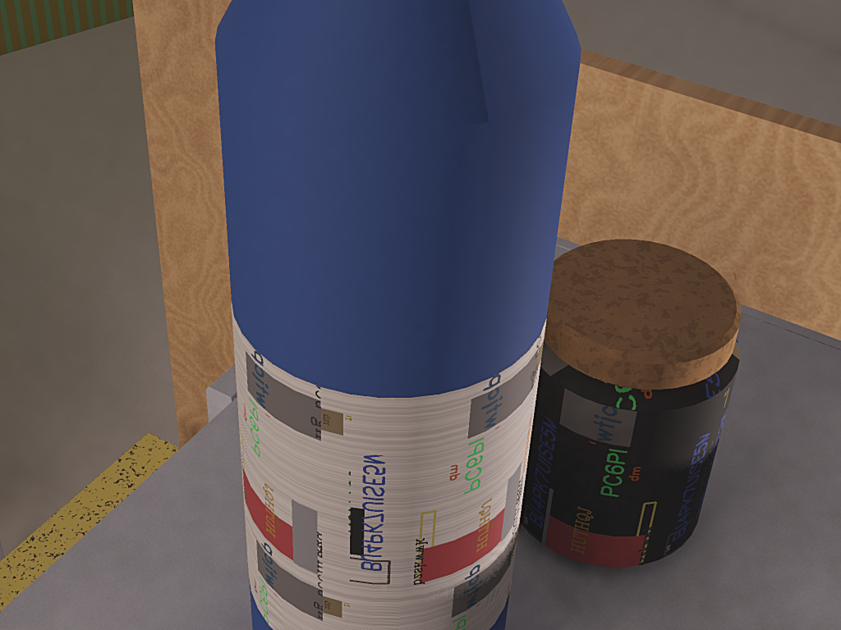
**Out of point column 219, row 189 and the jar @ column 628, row 401, which one is the farther away?**
Point column 219, row 189.

**What's the spatial distance between the jar @ column 628, row 401 and point column 836, row 541?**
Around 13.1 centimetres.

**If I drew a straight line from point column 72, row 319 to point column 219, row 189, how long would it be?**
Around 186.0 centimetres.

**What is the distance between the camera and point column 72, row 319?**
Around 286.5 centimetres.

**Which of point column 132, row 158 and point column 53, row 610 is at the greater distance from the camera?**
Point column 132, row 158.

